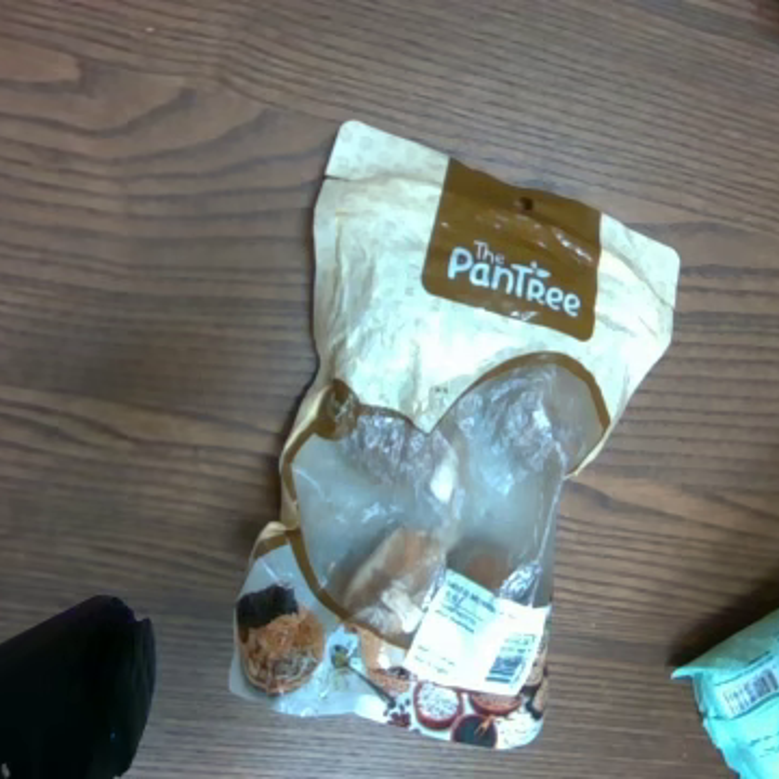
What move do the gripper fingers need, in their own frame, to reach the white barcode sticker at pixel (477,641), in cm? Answer in JSON. Positive means right and down and forward. -> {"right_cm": 0, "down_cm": 13, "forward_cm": 13}
Say whether the tan pouch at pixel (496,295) is less than 30 cm from the pincer tips. Answer in JSON. -> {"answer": true}
